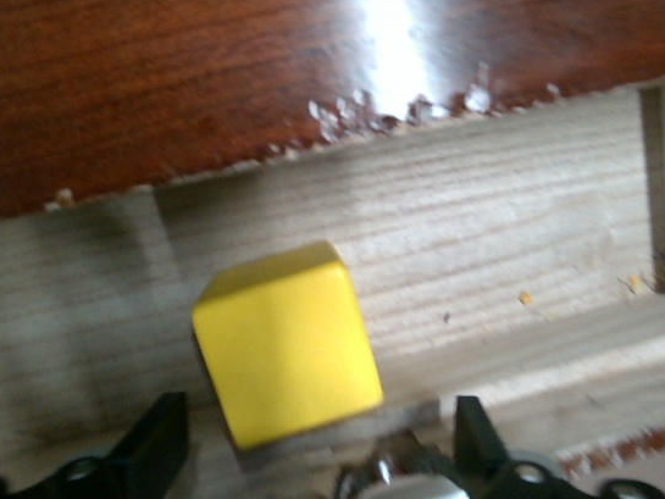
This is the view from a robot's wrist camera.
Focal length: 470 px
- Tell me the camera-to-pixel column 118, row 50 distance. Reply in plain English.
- Close to 9.3 cm.
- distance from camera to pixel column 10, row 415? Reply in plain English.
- It's about 19.1 cm away.
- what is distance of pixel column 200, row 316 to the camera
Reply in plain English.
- Maybe 13.6 cm.
